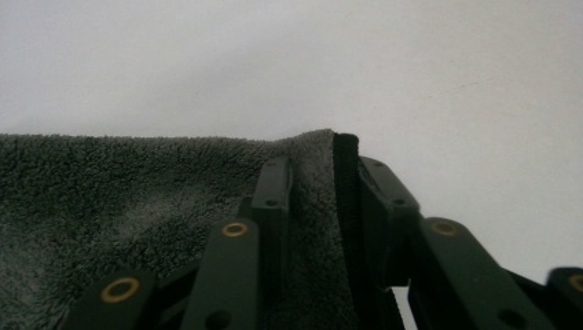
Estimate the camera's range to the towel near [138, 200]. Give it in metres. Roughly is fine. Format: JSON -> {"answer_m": 0.10}
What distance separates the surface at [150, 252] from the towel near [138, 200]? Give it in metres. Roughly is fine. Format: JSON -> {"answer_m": 0.02}
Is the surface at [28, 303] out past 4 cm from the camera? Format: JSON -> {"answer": true}
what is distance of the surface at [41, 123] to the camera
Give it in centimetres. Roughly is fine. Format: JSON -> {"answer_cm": 13}
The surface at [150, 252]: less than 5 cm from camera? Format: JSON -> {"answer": false}
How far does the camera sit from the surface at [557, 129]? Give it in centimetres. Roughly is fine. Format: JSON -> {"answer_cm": 14}
